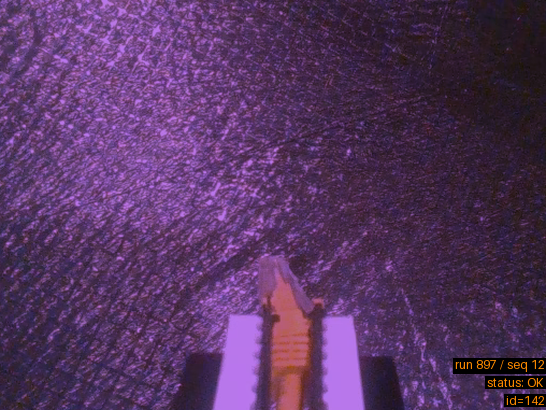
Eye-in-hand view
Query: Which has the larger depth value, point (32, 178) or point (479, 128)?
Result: point (479, 128)
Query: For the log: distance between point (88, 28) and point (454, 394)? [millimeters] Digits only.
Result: 252
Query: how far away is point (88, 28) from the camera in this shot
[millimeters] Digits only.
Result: 314
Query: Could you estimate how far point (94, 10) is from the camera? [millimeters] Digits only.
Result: 316
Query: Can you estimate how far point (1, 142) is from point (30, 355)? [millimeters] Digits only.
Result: 95
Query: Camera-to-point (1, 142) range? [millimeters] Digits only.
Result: 299
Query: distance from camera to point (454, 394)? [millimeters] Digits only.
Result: 327
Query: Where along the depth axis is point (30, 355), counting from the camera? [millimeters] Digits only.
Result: 290
